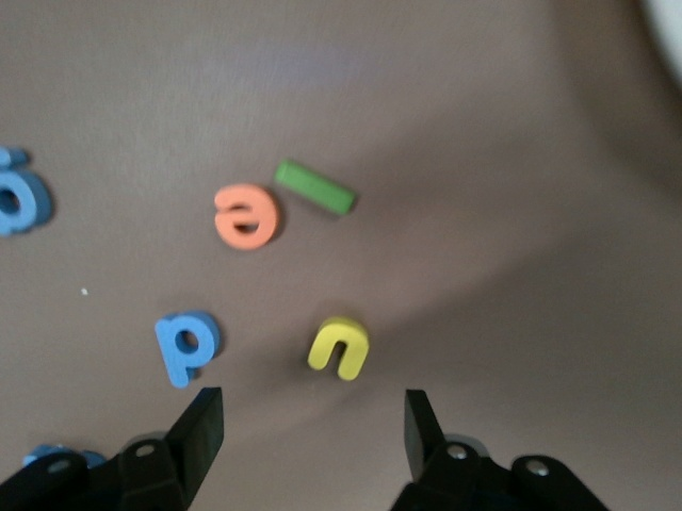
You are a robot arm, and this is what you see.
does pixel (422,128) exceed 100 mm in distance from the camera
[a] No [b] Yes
[b] Yes
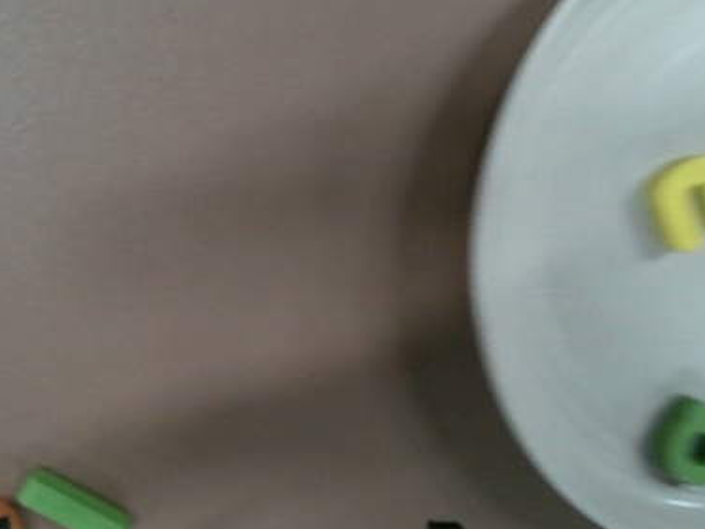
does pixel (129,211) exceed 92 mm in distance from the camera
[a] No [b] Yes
[b] Yes
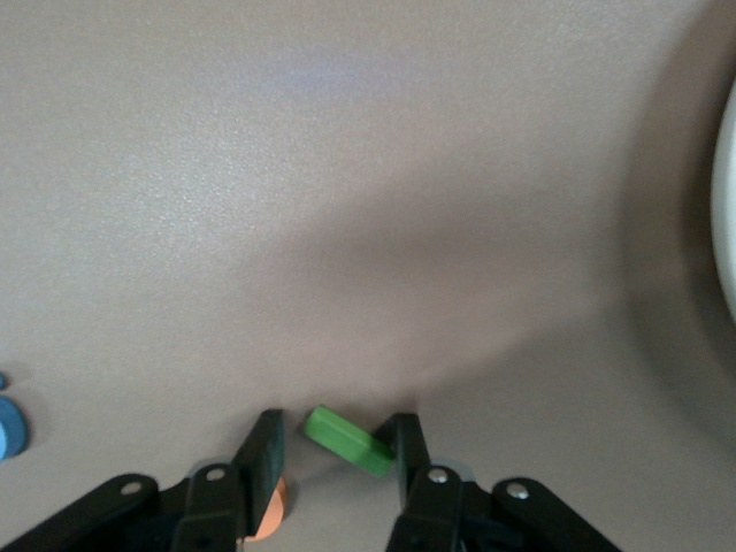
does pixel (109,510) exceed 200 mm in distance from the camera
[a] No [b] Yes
[a] No
